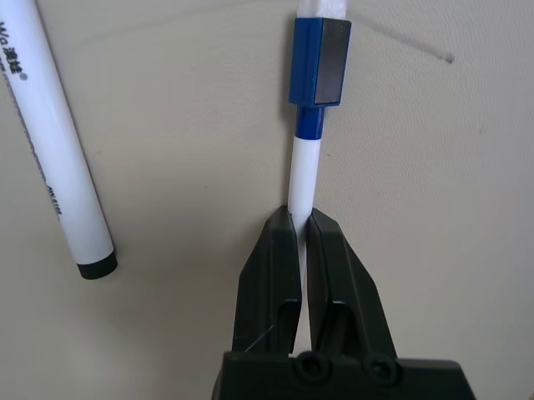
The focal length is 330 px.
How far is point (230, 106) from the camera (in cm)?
11.3
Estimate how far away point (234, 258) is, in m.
0.138
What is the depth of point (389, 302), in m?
0.148
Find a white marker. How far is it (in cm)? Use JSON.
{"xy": [30, 74], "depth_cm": 9.7}
